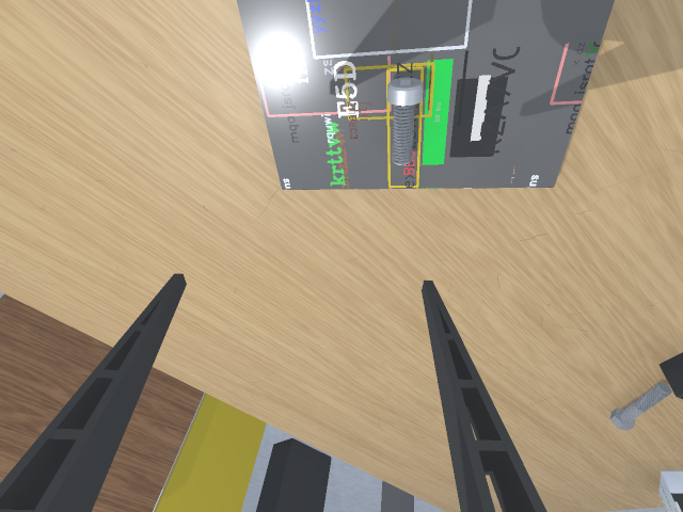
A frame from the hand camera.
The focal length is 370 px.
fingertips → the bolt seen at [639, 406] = 0.420 meters
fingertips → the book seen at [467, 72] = 0.143 meters
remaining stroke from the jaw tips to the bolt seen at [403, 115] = 0.097 meters
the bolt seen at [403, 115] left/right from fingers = 0.047 meters right
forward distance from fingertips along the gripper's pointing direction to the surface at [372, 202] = 0.129 meters
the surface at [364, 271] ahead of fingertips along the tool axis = 0.133 meters
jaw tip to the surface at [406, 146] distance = 0.112 meters
